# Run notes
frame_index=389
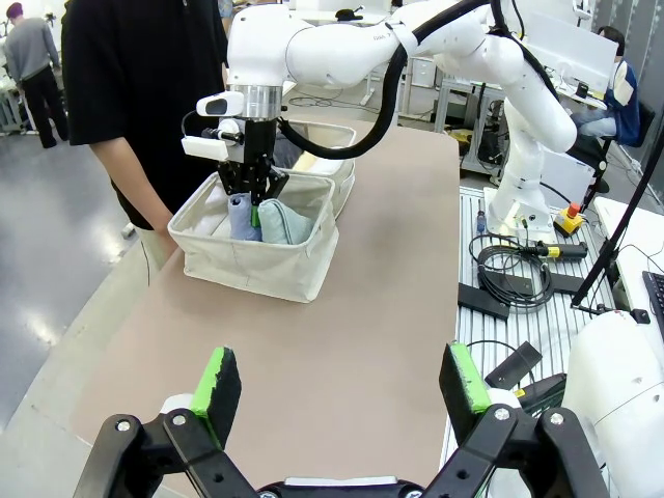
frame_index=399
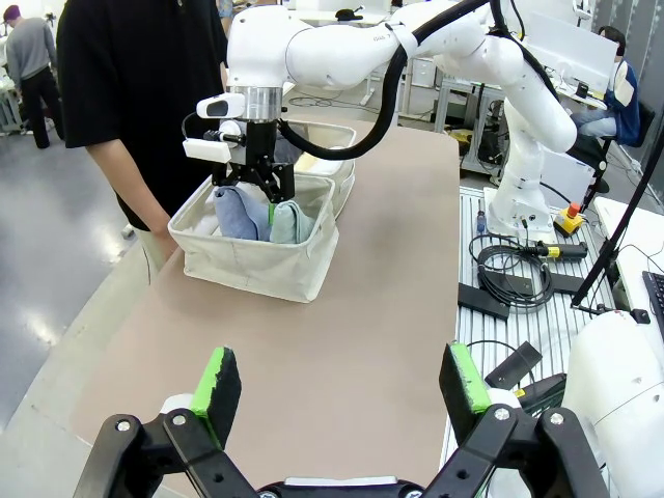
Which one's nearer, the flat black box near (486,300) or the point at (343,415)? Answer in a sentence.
The point at (343,415) is closer.
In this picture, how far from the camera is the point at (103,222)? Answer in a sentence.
I'd estimate 223.6 cm.
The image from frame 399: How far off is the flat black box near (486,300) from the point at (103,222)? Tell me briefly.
Just about 239.3 cm.
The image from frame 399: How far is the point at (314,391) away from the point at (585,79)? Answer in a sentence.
I get 294.7 cm.
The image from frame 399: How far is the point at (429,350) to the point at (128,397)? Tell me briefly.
Close to 51.6 cm.
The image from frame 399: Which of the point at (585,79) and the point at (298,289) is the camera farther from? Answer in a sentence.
The more distant is the point at (585,79).
